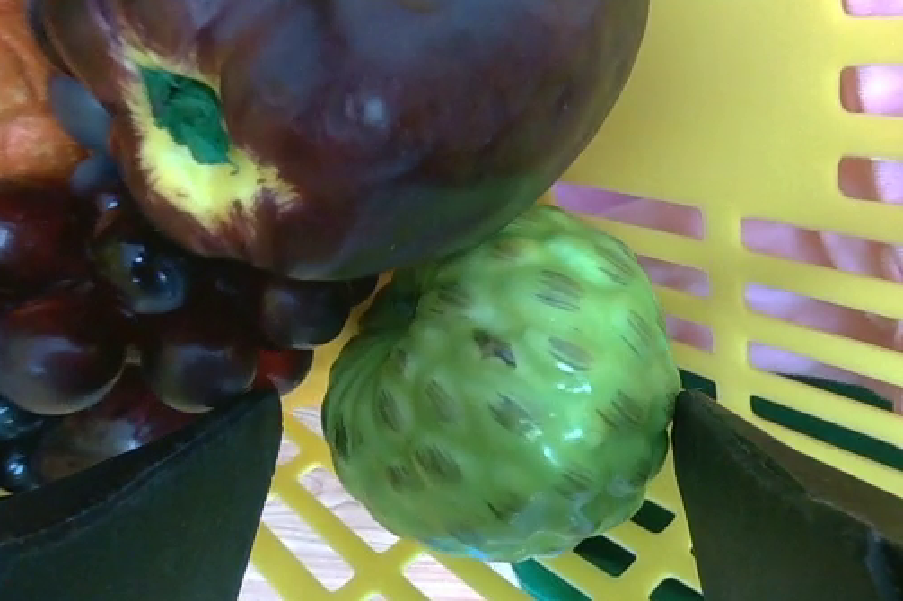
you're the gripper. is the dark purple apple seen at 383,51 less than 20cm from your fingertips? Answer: yes
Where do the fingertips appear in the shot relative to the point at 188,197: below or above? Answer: The fingertips appear below the point at 188,197 in the shot.
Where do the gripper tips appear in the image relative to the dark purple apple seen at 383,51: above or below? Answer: In the image, the gripper tips are below the dark purple apple seen at 383,51.
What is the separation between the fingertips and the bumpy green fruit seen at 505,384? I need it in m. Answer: It's 0.034m.
